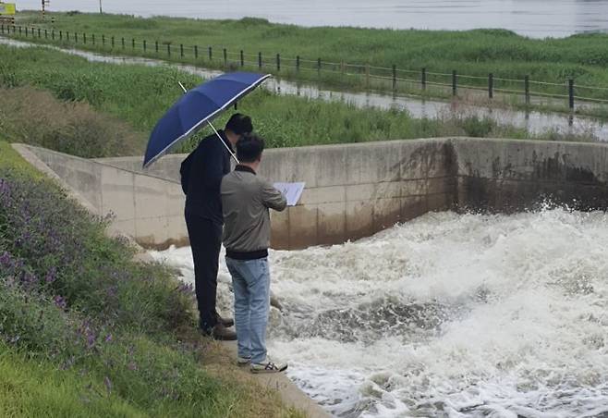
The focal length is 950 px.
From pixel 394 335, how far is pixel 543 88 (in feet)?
77.6

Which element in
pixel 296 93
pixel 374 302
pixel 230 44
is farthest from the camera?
pixel 230 44

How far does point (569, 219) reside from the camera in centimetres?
1509

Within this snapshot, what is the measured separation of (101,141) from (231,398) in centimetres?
1107

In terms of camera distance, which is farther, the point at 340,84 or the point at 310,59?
the point at 310,59

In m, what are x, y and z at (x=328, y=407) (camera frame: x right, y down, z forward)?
(0.21, 1.70, 8.12)

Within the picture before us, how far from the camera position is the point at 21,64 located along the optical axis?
32.6 m

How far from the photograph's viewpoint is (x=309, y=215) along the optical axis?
15516 mm

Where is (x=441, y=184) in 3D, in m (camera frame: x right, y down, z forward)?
(2.43, -0.43, 16.75)

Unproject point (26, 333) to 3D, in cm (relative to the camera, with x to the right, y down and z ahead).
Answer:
(-154, 69, 525)

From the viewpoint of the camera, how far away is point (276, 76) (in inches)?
1556

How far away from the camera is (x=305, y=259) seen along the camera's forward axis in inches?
556

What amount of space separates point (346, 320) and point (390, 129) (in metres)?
8.64

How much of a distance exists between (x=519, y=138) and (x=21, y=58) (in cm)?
2444

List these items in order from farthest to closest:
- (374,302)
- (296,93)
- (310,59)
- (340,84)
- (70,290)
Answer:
(310,59), (340,84), (296,93), (374,302), (70,290)

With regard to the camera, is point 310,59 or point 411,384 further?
point 310,59

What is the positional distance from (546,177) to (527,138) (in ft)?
6.64

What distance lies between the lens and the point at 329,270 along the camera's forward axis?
13578 mm

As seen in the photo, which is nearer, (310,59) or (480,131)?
(480,131)

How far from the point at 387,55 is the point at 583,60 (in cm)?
908

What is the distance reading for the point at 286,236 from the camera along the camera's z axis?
15.3 meters

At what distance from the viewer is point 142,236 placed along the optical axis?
46.2 feet

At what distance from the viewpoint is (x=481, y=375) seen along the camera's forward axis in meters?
9.18
